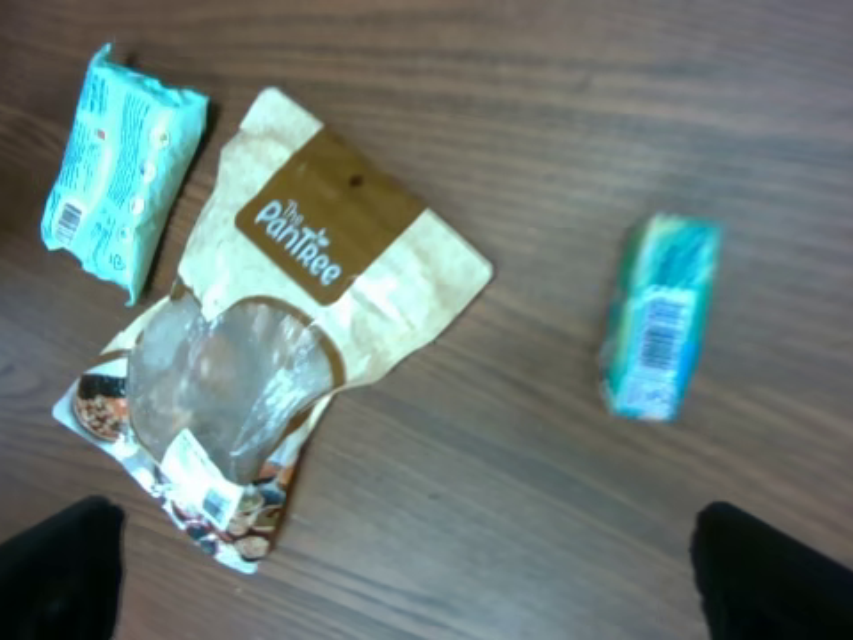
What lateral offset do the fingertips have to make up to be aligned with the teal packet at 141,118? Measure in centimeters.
It comes to 14.8 cm left.
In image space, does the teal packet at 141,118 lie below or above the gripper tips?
The teal packet at 141,118 appears above the gripper tips in the photo.
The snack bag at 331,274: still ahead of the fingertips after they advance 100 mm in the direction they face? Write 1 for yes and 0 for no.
1
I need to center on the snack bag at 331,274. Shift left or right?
Left, I think.
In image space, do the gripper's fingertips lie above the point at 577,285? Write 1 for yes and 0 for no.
0.
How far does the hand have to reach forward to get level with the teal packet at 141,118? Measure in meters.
Still 0.239 m.
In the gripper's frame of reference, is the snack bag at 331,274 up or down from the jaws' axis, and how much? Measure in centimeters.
It's 2.1 cm down in the gripper's frame.
